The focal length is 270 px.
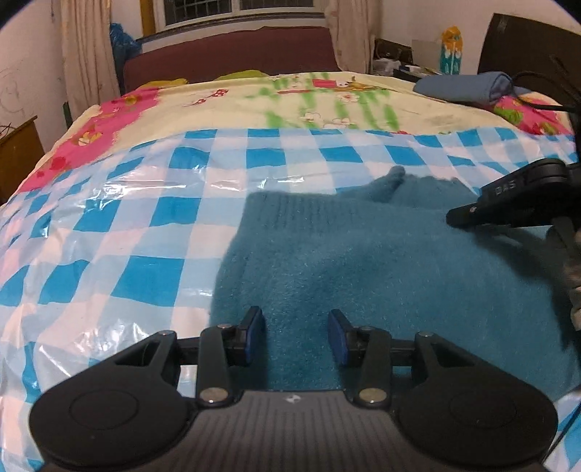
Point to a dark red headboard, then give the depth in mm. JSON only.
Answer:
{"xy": [232, 55], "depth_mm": 1472}

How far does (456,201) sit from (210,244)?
0.284 metres

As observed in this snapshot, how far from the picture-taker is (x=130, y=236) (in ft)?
0.808

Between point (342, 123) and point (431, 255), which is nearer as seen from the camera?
point (431, 255)

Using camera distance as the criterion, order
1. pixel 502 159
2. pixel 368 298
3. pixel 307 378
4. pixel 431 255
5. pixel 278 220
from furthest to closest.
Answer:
pixel 502 159, pixel 278 220, pixel 431 255, pixel 368 298, pixel 307 378

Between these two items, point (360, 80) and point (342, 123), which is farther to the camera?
point (360, 80)

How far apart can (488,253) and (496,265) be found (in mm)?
16

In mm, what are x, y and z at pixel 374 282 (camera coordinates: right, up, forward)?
(54, -19, 172)

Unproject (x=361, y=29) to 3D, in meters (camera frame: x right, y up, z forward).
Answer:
(0.473, 1.532, 1.334)

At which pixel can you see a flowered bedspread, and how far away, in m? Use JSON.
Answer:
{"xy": [309, 102], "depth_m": 0.524}

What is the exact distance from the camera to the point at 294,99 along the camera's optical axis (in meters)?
0.533

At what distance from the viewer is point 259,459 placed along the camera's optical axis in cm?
4.0

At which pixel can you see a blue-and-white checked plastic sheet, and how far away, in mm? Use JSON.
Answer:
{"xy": [153, 218], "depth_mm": 270}

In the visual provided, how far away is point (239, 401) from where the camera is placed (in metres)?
0.060

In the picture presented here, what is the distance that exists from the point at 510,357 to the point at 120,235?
1.192ft

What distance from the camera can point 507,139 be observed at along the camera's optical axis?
1.366 ft

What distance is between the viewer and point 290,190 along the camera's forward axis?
318mm

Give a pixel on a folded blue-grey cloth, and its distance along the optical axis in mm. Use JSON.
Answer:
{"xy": [465, 87], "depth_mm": 628}

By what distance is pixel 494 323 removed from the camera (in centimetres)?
14.5

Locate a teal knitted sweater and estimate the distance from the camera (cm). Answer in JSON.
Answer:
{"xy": [363, 261], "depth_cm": 18.3}

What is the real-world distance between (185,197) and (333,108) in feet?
1.262

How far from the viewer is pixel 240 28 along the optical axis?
1442mm
